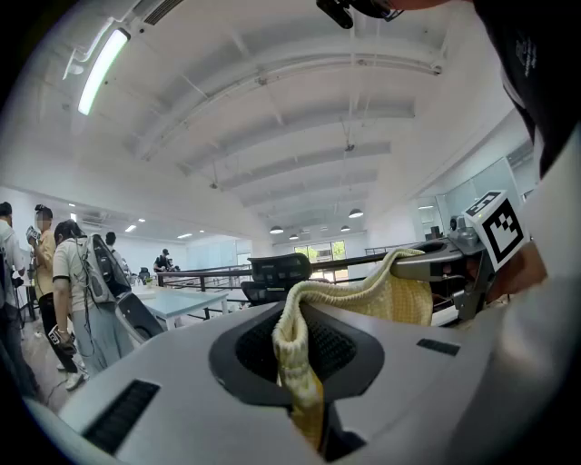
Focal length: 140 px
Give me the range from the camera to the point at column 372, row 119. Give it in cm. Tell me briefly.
Measured from the camera, the point at column 372, row 119 is 213.5 centimeters away.

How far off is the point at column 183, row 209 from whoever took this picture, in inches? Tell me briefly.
The distance between the lens and the point at column 183, row 209 is 132.3 inches.

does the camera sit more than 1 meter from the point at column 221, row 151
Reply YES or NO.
YES

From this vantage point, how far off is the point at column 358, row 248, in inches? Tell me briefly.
The point at column 358, row 248 is at a depth of 238.3 inches.

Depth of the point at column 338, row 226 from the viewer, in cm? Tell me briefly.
The camera sees the point at column 338, row 226 at a depth of 613.3 centimeters.

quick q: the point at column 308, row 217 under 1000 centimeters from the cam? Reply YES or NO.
YES

